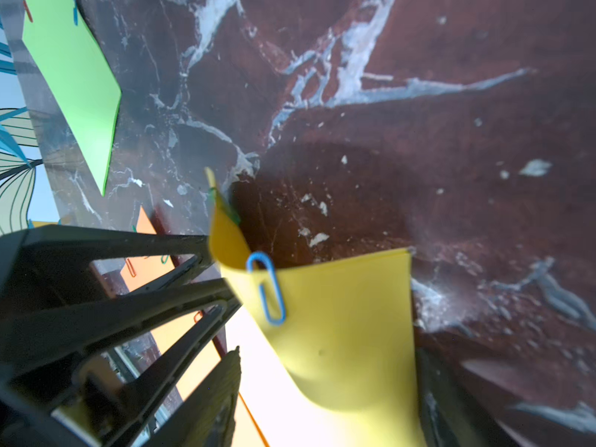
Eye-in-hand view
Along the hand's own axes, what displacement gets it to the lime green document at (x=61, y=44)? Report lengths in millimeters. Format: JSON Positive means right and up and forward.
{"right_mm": -260, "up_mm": 122, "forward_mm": 223}
